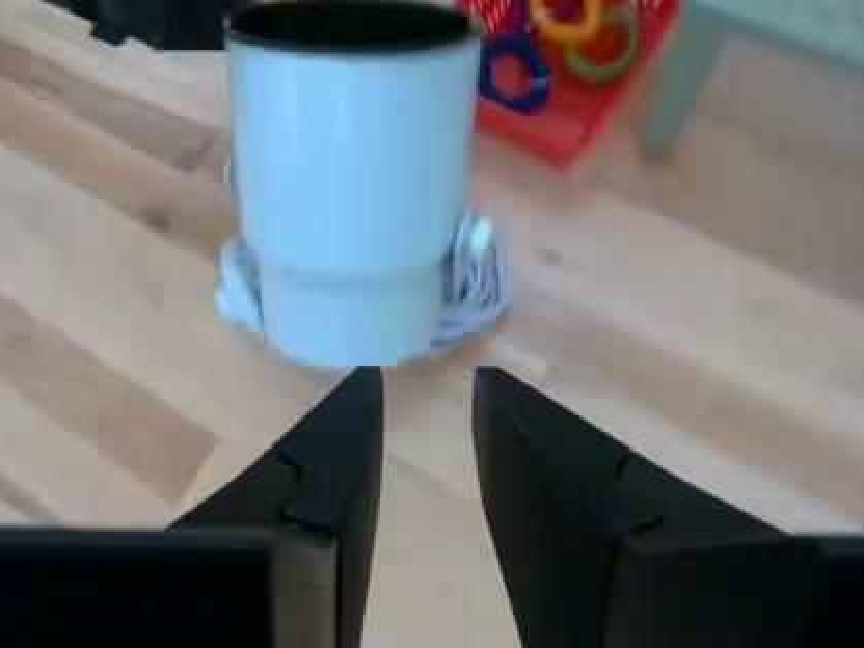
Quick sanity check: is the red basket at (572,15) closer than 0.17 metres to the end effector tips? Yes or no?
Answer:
no
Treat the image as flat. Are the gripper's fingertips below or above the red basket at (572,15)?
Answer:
below
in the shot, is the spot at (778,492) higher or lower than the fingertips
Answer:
lower
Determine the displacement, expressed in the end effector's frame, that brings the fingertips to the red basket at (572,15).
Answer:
0.120 metres to the right, 0.062 metres up, 0.362 metres forward
